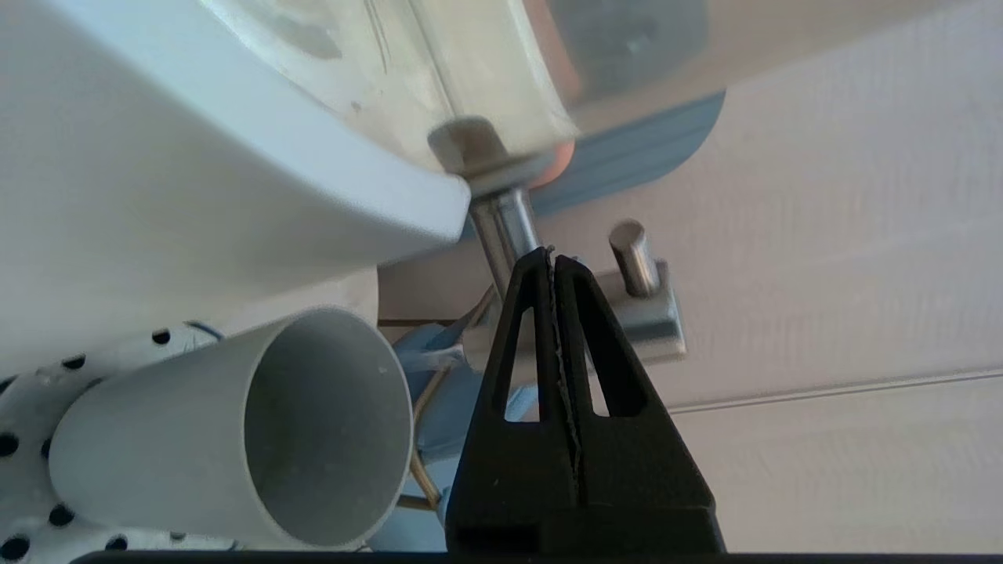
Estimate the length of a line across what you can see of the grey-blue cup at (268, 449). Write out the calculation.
Physical size: about 12.9 cm
Edge pixels: (77, 514), (409, 402)
Size in the image = sqrt((409 - 77)^2 + (514 - 402)^2) = 350 px
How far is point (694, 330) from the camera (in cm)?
102.9
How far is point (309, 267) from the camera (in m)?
0.108
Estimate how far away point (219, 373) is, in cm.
14.9
